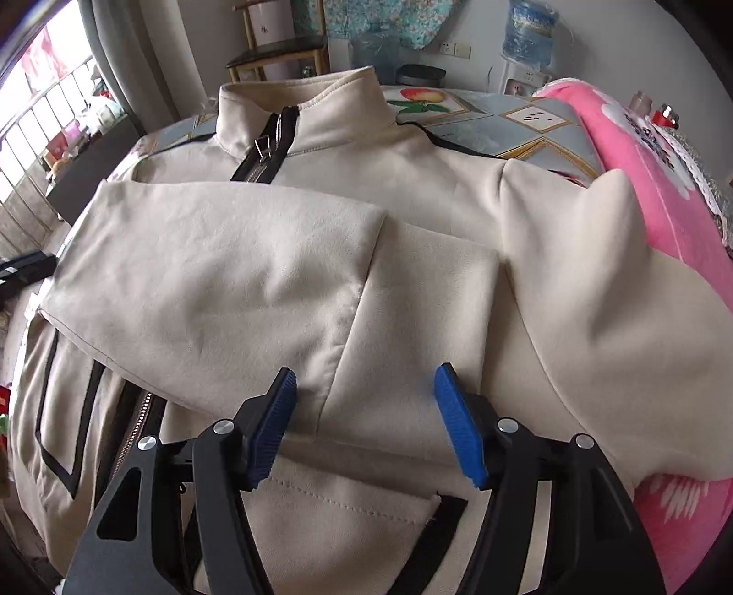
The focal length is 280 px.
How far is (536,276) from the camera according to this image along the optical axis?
12.5cm

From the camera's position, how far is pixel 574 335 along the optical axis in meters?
0.103

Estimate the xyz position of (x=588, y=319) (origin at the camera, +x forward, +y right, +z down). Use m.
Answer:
(0.102, 0.107, 0.008)

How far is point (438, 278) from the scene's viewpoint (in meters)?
0.132

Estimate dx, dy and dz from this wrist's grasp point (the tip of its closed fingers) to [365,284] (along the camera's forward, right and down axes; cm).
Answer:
(0.1, 0.0, -4.5)

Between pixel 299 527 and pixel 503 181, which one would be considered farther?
pixel 503 181

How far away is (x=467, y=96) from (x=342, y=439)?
396 millimetres

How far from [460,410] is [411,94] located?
355 mm

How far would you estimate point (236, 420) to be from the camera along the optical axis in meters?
0.078

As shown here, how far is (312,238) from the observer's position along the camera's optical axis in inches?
5.53

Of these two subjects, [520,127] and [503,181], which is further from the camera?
[520,127]

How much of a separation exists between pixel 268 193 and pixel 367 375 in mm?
128

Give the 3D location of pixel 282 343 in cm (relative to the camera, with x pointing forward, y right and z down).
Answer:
(12.5, -3.7, 1.9)

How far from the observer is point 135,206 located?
7.59 inches

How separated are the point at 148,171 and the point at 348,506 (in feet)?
1.245

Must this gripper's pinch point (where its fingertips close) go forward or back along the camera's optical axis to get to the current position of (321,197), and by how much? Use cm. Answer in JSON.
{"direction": "forward", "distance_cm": 2.4}

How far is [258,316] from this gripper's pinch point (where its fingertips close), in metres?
0.061

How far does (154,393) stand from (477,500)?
0.549ft

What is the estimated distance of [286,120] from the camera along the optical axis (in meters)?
0.217

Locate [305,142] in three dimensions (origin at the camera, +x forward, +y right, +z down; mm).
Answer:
(213, -51, -140)

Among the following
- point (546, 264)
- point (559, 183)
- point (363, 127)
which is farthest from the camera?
point (363, 127)

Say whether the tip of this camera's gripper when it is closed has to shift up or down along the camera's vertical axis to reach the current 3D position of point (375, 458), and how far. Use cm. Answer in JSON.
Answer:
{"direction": "down", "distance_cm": 2.9}

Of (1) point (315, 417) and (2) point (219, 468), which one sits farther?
(1) point (315, 417)

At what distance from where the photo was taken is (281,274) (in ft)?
0.446

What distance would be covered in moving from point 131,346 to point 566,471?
212 millimetres

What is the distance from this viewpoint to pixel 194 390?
0.115 meters

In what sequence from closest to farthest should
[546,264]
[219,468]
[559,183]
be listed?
[219,468] < [546,264] < [559,183]
